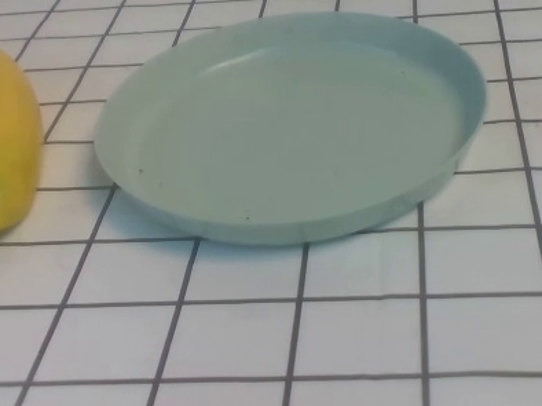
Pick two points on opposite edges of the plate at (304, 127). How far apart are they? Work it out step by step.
Actual span ≈ 18.5 cm
Edge pixels: (96, 153), (485, 105)
Span in pixels = √((485 − 96)² + (153 − 105)²) = 392 px
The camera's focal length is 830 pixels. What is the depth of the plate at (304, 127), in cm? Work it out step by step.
Depth = focal length × actual span / span in pixels = 830 × 18.5 / 392 = 39.2 cm
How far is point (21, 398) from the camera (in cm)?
30.3
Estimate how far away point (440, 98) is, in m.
0.426
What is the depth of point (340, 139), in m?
0.407
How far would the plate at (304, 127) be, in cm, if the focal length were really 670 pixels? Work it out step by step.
Depth = focal length × actual span / span in pixels = 670 × 18.5 / 392 = 31.6 cm
